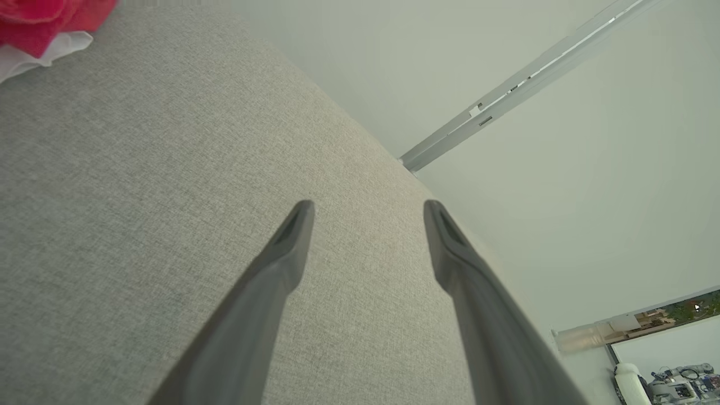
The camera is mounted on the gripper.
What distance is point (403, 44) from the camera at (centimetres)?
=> 62.4
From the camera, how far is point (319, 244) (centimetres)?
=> 22.8
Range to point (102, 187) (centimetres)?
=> 14.2
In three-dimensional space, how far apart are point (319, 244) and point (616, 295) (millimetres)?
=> 1514
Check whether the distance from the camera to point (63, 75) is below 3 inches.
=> No.
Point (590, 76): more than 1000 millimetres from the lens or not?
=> No.
